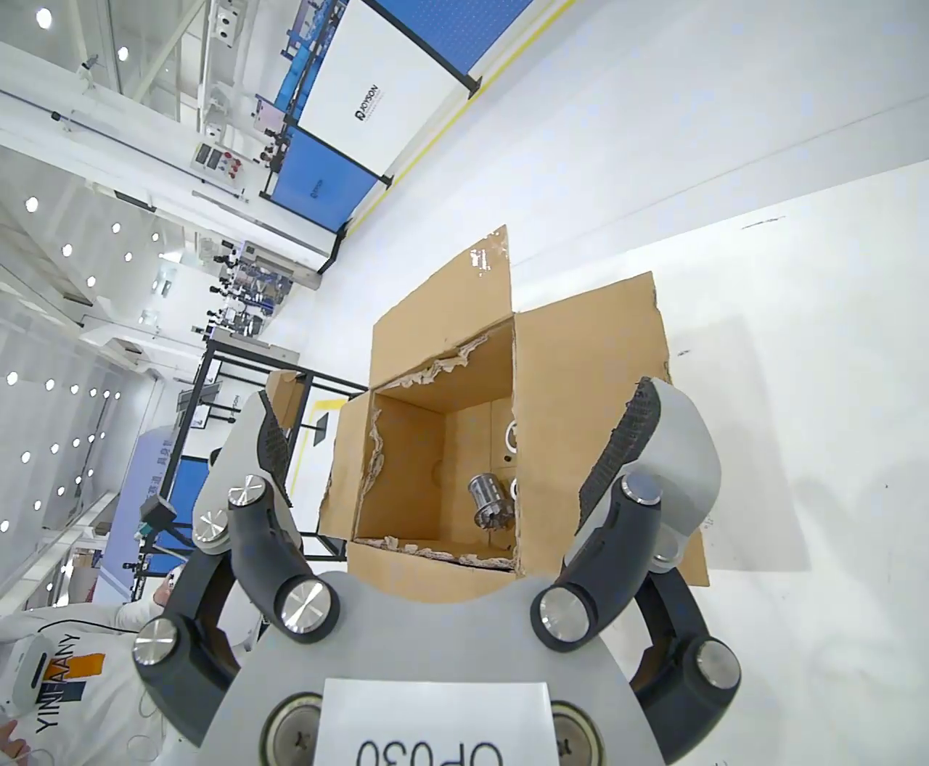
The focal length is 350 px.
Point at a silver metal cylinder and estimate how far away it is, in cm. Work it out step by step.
Pixel: (495, 509)
Opposite edges: (486, 473), (497, 528)
Size in pixels = √((497 - 486)² + (528 - 473)²) = 56 px
Physical size ≈ 7.2 cm
Distance = focal length × physical size / size in pixels = 350 × 7.2 / 56 = 45.0 cm
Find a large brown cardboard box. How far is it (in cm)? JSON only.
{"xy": [459, 365], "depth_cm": 43.9}
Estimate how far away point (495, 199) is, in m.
2.022
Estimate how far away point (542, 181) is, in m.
1.719
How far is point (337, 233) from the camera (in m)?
4.819
